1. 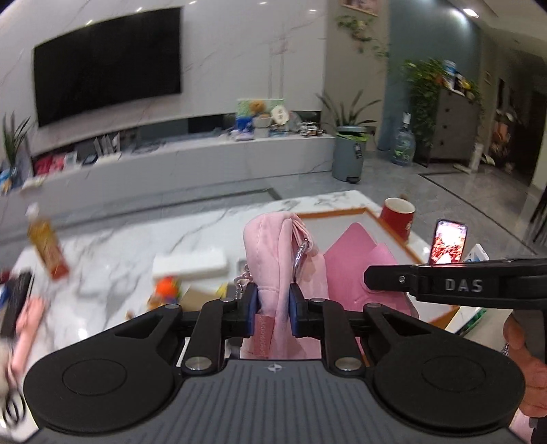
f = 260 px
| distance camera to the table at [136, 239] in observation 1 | 59.1 centimeters |
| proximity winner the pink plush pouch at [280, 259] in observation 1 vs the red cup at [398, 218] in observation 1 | the pink plush pouch |
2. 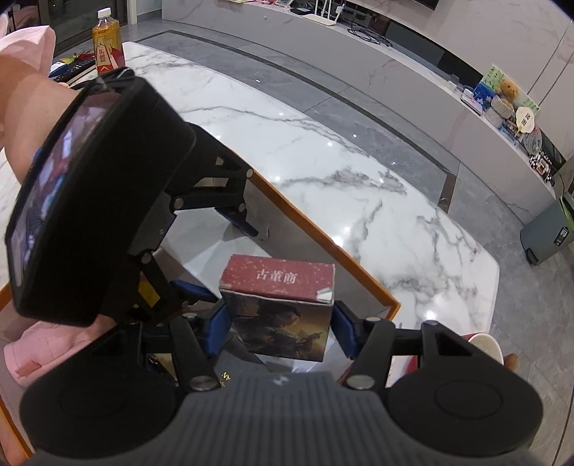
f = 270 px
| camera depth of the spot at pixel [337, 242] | 32.8 centimeters |
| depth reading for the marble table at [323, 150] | 40.8 centimeters |
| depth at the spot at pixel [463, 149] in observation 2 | 117.8 centimeters |
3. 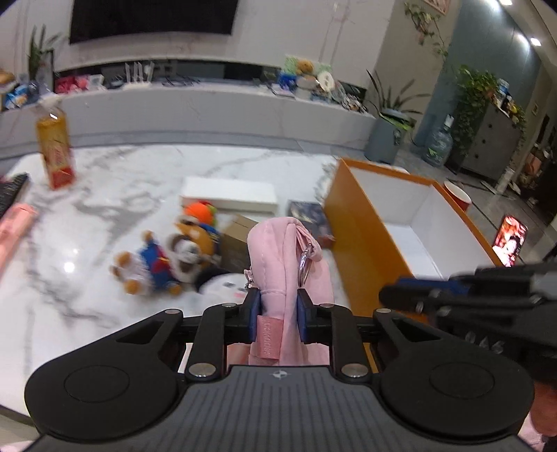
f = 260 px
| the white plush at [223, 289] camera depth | 22.0 centimeters |
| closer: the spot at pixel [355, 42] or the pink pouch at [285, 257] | the pink pouch at [285, 257] |
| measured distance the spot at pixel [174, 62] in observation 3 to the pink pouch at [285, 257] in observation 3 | 199.3 centimeters |
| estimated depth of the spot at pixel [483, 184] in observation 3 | 221.5 centimeters |
